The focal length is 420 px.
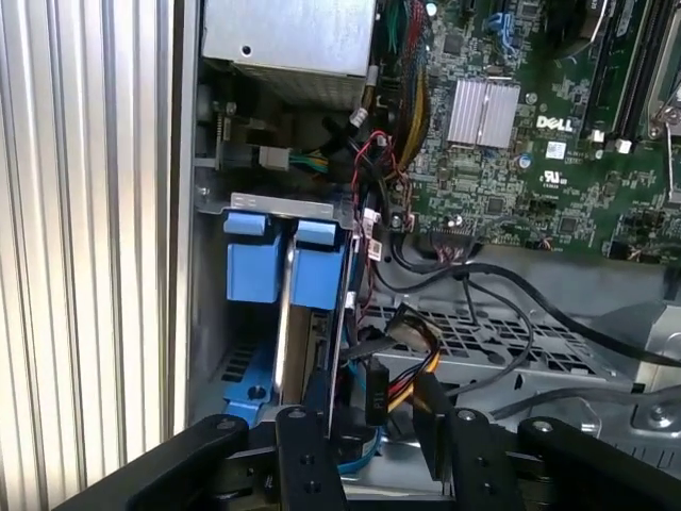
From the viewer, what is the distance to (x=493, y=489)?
81mm

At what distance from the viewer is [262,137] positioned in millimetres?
237

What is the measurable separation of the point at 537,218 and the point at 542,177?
0.031 meters

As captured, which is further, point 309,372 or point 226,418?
point 309,372

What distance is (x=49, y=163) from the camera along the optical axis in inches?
13.13

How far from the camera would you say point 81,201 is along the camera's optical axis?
1.120 ft

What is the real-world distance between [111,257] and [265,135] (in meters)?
0.198

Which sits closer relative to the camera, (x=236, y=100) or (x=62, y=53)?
(x=236, y=100)

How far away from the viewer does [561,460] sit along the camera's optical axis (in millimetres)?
99

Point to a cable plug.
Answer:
(377, 392)

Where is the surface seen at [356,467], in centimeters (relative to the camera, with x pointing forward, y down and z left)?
(21.9, 10.8, -0.8)

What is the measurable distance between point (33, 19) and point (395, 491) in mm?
401

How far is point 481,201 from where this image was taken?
1.038ft

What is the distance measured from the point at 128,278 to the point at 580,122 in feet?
1.238

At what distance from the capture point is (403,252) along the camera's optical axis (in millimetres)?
336

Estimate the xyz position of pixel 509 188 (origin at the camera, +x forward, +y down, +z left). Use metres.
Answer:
(0.314, -0.054, -0.126)

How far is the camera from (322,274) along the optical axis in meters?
0.189

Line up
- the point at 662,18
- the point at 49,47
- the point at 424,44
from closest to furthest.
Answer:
the point at 424,44 < the point at 662,18 < the point at 49,47
